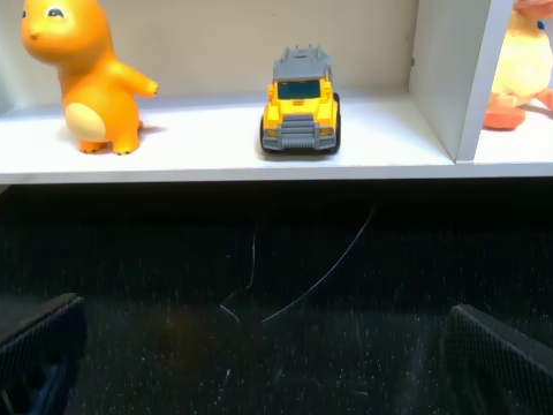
1. Camera distance of the yellow truck at 300,102?
(a) 0.29m (b) 0.55m (c) 0.15m
a
2. Estimate the true distance between the yellow truck at 300,102 and point 454,270.
(a) 0.19m (b) 1.61m (c) 0.39m (d) 0.79m
a
3. Estimate the depth separation of point 399,62 relative to point 432,43.
(a) 0.09m (b) 0.06m (c) 0.13m (d) 0.19m
a
